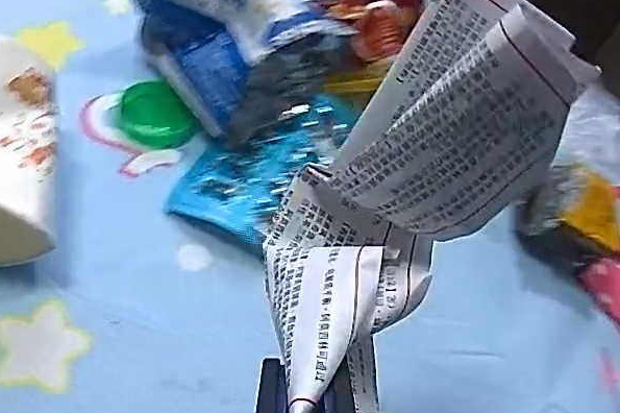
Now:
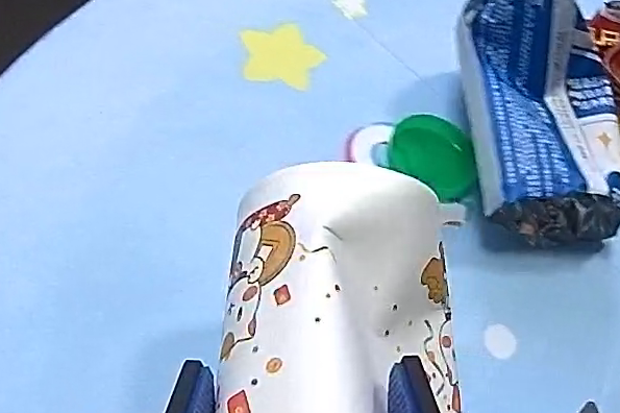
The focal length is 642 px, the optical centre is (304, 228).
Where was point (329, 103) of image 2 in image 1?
[80, 80]
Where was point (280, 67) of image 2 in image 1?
[46, 54]
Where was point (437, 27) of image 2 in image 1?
hidden
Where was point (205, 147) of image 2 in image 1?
out of view
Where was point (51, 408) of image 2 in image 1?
out of view
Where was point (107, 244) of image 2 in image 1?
out of view
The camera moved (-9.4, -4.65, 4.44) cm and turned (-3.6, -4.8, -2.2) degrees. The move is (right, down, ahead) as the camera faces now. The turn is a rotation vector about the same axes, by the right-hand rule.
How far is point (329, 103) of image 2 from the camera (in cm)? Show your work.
Same point in image 1: (80, 80)
Lens distortion: too large to triangulate
Depth ≈ 25.9 cm
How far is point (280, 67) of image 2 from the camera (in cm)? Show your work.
Same point in image 1: (46, 54)
Lens distortion: too large to triangulate
Depth ≈ 26.3 cm
